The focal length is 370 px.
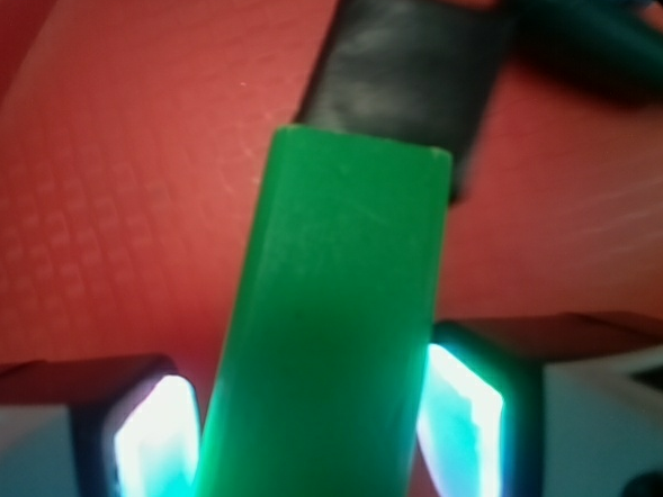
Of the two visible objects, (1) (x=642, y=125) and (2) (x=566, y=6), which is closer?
(2) (x=566, y=6)

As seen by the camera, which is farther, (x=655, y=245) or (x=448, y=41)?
(x=655, y=245)

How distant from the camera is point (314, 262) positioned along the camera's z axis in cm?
6.8

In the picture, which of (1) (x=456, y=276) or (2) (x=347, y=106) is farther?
(1) (x=456, y=276)

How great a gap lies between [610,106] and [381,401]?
0.366 feet

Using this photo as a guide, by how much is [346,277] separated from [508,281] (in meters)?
0.063

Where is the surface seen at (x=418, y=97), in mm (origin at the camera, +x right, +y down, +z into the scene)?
(20, -35, 86)

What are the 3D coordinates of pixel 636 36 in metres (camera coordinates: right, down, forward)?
(0.077, -0.053, 0.087)

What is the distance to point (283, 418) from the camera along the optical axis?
0.064 meters

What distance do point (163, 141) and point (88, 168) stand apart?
0.024 meters

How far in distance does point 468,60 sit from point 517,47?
0.028 meters

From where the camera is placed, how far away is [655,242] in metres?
0.112

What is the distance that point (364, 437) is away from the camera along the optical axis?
0.213ft

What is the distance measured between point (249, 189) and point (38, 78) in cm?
7.3

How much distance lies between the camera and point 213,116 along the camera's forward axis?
0.102m

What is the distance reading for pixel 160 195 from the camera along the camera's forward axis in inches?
4.02

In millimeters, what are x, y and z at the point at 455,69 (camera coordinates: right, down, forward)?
(29, -42, 87)

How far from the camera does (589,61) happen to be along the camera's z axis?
0.095 meters

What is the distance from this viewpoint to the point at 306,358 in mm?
65

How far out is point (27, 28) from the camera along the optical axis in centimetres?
9.5
